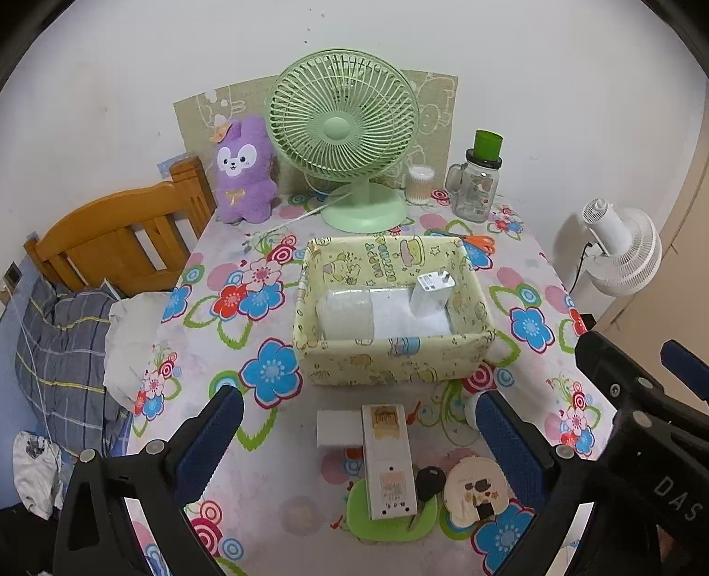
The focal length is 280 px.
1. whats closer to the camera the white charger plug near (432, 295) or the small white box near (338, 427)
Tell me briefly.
The small white box, it seems.
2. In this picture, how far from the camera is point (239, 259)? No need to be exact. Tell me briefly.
Depth: 48 cm.
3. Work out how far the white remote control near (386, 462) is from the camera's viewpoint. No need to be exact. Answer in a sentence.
It's 23 cm away.
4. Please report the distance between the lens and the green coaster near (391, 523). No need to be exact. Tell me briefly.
Depth: 20 cm.
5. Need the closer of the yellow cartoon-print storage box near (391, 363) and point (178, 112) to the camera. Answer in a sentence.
That's the yellow cartoon-print storage box near (391, 363).
